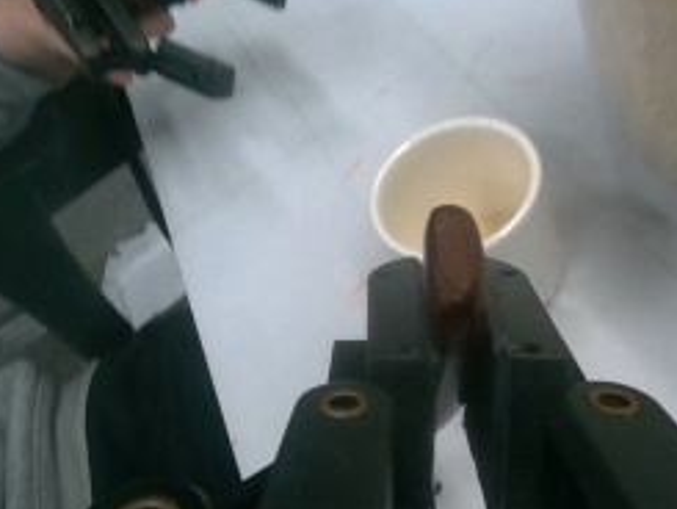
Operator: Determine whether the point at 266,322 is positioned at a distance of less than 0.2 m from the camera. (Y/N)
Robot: N
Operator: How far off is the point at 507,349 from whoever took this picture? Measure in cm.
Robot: It's about 7.6 cm away.
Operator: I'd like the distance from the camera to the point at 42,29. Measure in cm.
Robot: About 36.3 cm from the camera.
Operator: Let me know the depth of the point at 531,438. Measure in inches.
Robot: 3.0 in.
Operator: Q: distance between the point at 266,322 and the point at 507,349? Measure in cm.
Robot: Close to 24.1 cm.
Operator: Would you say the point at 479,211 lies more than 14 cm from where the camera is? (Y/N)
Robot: Y
